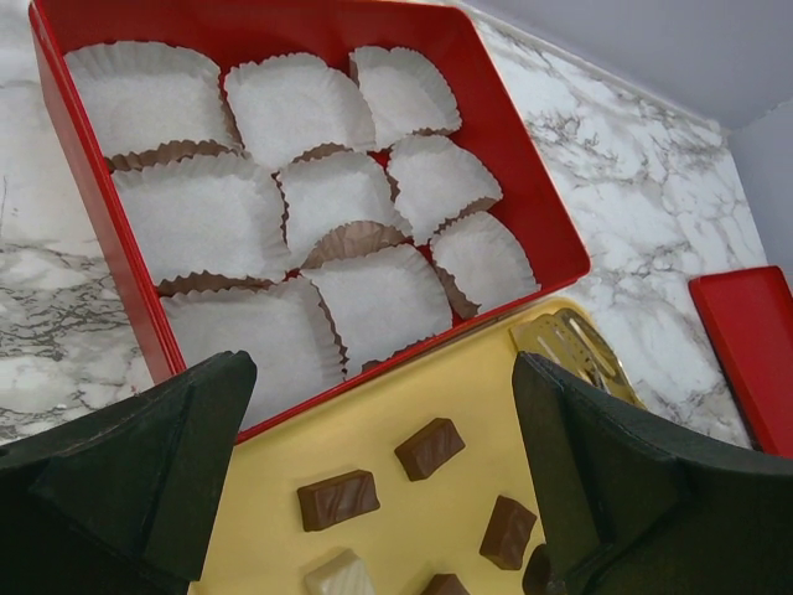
the yellow tray at 425,532 offset from gripper (L/R) (cm; positive means right) = 2.0
sideways alignment to the red box at 238,31 (cm; count right as positive) = -8.1
the red box at 238,31 depth along approach from the fingertips (cm) = 19.8
